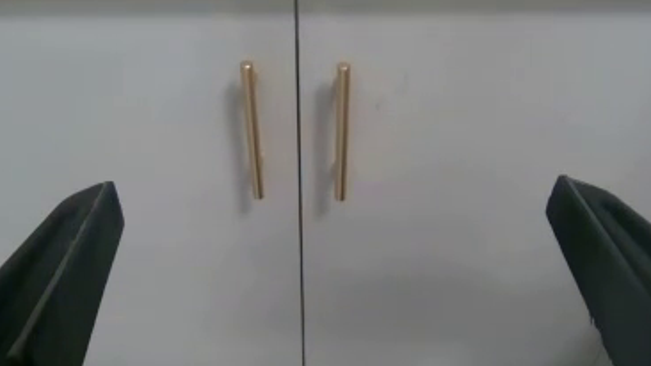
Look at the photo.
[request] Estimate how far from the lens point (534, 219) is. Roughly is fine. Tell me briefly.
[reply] 0.61 metres.
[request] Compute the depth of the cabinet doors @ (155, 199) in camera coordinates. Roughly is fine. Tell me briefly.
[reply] Roughly 0.59 metres.
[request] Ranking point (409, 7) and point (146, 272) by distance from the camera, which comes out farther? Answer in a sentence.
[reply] Point (146, 272) is further.
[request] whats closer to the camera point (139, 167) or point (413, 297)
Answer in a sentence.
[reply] The closer one is point (139, 167).
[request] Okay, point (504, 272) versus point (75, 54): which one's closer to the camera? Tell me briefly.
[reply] Point (75, 54), it seems.
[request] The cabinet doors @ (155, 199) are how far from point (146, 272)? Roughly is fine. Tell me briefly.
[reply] Estimated: 0.12 metres.
